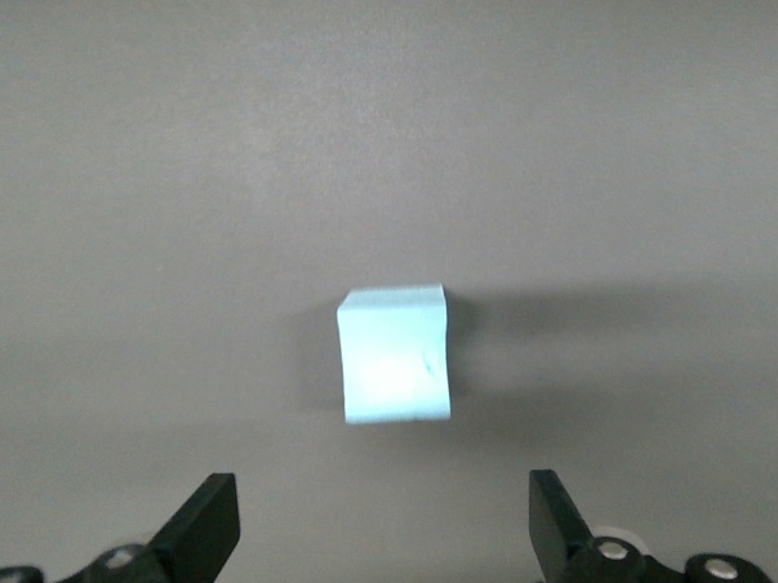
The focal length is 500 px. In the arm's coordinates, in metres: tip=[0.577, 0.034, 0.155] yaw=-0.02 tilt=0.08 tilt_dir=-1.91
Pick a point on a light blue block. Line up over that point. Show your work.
Light blue block: at (391, 328)
Going straight down, the gripper lands at: (402, 398)
Error right in the picture ≈ -0.006 m
Error up in the picture ≈ 0.039 m
Picture right, in the arm's axes = (cos(yaw), sin(yaw)) = (cos(-0.02), sin(-0.02)) = (1.000, -0.020)
Picture up, in the arm's axes = (-sin(yaw), cos(yaw)) = (0.020, 1.000)
Move = error right · picture right + error up · picture up = -0.006 · (1.000, -0.020) + 0.039 · (0.020, 1.000) = (-0.005, 0.039) m
New position = tip + move = (0.577, 0.034) + (-0.005, 0.039) = (0.572, 0.073) m
Length of the move = √((-0.005)² + 0.039²) = 0.039 m
Lined up already (within 0.02 m)? 0.039 ≥ 0.02, so no
